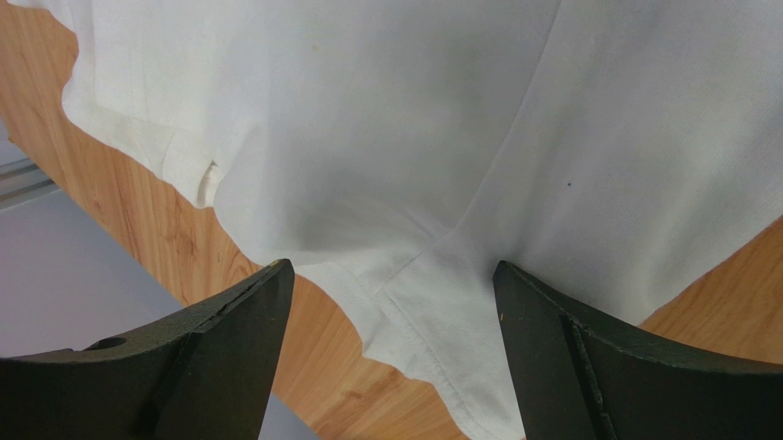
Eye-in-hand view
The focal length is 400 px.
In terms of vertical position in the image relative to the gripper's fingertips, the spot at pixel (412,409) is further down.
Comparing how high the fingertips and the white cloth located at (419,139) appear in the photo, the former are lower.
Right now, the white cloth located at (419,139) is 5.0 cm from the gripper tips.
